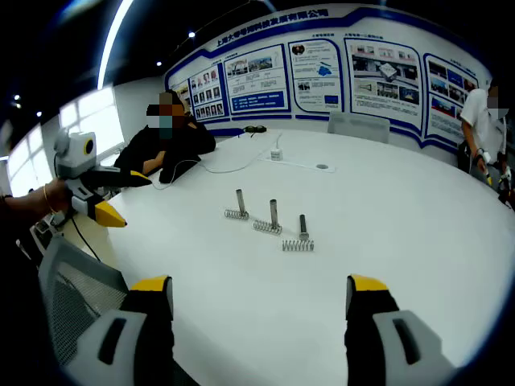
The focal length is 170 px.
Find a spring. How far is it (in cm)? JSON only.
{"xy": [288, 244], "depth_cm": 26.5}
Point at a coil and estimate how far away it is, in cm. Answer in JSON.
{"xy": [236, 215], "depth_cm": 35.7}
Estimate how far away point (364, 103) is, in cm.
150.9
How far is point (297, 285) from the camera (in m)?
0.207
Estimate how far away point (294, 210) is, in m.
0.351
